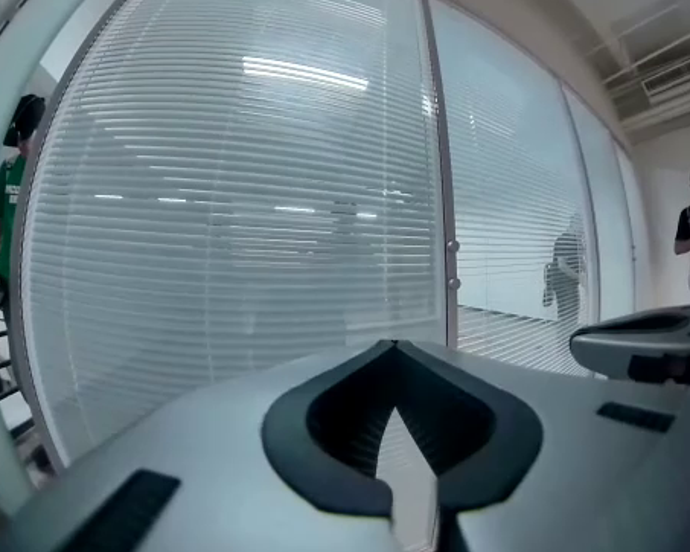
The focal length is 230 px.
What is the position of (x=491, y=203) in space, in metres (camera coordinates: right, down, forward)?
(0.441, -0.212, 0.581)

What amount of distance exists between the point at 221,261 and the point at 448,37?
1.043 meters

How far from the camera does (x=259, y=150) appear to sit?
1.430 feet

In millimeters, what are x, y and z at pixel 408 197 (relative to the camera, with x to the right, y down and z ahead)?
(154, -192, 524)

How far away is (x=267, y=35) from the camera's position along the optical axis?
1.311ft

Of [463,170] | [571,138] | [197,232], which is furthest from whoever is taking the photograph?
[571,138]

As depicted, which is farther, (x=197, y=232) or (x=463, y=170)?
(x=463, y=170)

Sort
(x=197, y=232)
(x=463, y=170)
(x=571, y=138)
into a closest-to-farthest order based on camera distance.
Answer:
(x=197, y=232)
(x=463, y=170)
(x=571, y=138)

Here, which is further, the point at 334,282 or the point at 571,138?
the point at 571,138

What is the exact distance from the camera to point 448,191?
536mm

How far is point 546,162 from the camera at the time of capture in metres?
0.654

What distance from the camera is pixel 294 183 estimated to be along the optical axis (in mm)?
461

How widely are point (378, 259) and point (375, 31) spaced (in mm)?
707

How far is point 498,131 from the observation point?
1.910 feet

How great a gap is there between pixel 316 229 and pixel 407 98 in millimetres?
453

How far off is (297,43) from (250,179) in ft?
1.305

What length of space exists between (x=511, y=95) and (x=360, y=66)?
67.3cm

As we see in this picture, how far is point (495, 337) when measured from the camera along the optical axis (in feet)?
1.999

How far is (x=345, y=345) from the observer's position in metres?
0.507

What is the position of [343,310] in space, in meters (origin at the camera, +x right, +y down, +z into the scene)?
(-0.004, 0.074, 0.504)

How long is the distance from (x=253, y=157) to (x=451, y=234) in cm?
50.3

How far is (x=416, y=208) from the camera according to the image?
531 mm

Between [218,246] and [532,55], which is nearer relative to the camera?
[218,246]
